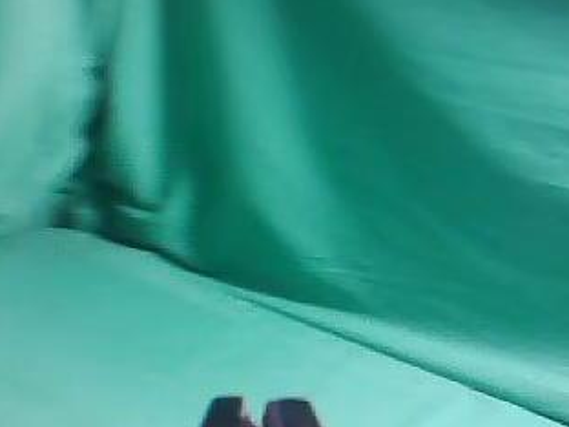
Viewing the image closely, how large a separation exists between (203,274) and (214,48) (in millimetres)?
265

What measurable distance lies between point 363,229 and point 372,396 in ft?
0.608

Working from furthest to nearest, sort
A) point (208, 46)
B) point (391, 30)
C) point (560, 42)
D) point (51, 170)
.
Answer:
point (51, 170), point (208, 46), point (391, 30), point (560, 42)

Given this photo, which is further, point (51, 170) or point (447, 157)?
point (51, 170)

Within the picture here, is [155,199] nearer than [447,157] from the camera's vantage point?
No

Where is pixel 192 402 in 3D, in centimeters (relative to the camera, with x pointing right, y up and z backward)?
(-7.8, -15.9, -75.8)

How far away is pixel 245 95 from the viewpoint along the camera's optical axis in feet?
3.225

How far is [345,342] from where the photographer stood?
0.900 metres

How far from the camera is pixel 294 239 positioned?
0.968 metres

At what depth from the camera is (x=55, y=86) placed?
1087mm

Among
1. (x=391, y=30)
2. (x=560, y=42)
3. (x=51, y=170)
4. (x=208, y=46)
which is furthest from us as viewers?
(x=51, y=170)

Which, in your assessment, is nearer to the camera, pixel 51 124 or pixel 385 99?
pixel 385 99

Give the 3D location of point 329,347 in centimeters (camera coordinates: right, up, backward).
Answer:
(4.3, -13.1, -87.8)

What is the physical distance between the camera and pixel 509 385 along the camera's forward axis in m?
0.825

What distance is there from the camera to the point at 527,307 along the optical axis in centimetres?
81.4

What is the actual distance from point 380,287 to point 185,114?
12.57 inches

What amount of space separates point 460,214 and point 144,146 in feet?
1.424

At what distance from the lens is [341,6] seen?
34.69 inches

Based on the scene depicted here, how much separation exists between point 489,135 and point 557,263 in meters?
0.126

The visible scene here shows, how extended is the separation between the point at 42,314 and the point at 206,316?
167 millimetres

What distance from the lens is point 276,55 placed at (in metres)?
0.946

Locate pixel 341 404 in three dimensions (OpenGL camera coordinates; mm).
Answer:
(49, -165, -780)

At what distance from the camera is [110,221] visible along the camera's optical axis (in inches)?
45.99
